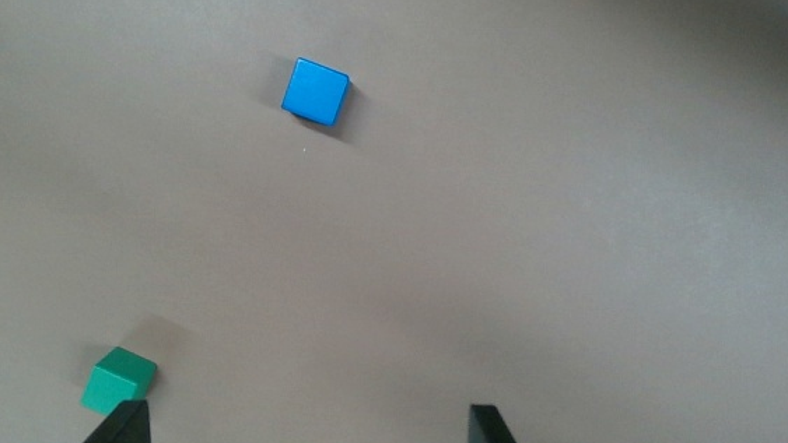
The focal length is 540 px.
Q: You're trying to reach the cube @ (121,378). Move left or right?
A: Left, that's it.
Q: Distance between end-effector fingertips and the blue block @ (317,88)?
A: That's about 37.6 centimeters.
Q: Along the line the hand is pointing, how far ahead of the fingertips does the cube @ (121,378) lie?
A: 35.7 centimeters along the approach axis.
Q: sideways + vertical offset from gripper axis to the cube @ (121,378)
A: The gripper should go 21.3 centimeters to the left and 13.9 centimeters down.
